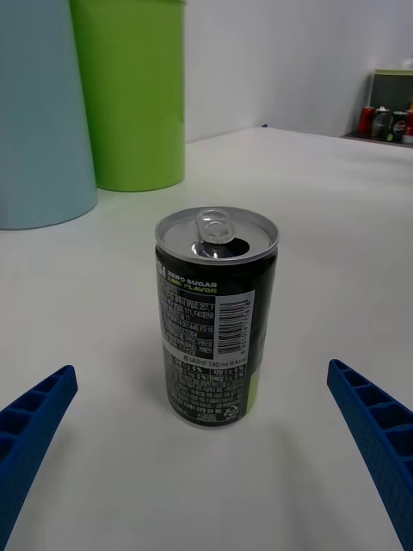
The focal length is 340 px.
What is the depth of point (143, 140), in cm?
44.8
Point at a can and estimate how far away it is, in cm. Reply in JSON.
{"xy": [215, 281], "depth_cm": 12.6}
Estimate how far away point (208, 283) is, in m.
0.13
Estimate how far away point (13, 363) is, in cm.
21.8
